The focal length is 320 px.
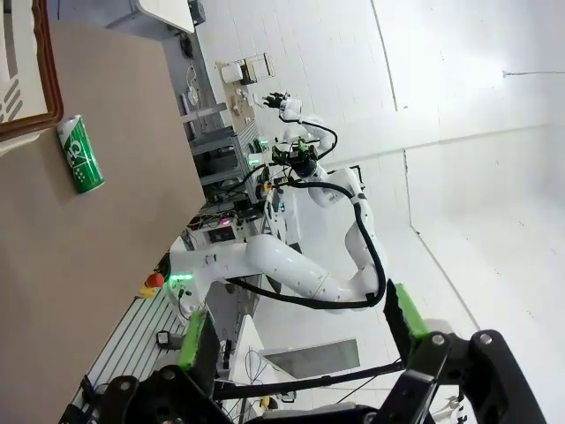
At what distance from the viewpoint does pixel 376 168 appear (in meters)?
4.264

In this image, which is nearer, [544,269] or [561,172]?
[544,269]

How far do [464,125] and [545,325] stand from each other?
278.1 cm

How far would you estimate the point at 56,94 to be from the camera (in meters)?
0.222

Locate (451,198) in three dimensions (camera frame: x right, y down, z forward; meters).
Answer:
(2.372, -0.415, 4.223)

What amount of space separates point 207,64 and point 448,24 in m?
3.271

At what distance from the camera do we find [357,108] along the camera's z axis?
153.55 inches

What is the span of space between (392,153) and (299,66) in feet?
5.544

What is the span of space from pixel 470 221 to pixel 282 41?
3.519m

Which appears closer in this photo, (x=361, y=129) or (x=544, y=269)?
(x=544, y=269)

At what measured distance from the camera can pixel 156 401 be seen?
8.9 centimetres

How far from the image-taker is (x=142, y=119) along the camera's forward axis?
75.4 centimetres

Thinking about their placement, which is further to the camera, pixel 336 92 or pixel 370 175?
pixel 370 175

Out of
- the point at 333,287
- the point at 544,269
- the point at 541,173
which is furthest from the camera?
the point at 541,173

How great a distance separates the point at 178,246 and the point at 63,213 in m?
0.666

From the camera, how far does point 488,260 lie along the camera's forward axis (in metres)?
3.146

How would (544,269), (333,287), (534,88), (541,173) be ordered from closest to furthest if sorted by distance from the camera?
(333,287), (544,269), (534,88), (541,173)

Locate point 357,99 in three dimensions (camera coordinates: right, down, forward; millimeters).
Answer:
(889, -1650, 3850)

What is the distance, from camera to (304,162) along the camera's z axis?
1.073m

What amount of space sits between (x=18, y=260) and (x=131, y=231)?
31.8 cm

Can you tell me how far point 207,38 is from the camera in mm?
3724

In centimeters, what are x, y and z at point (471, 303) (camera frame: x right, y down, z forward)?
(178.8, 74.7, 270.2)

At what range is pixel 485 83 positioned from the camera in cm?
337.2
